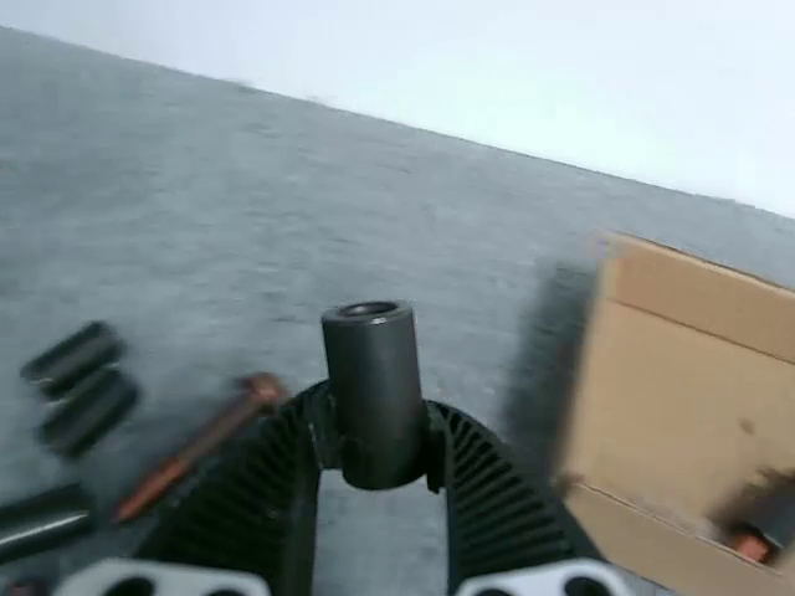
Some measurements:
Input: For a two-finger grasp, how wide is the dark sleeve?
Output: Looks like 0.7 inches.
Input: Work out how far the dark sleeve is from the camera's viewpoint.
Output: Looks like 4.1 inches.
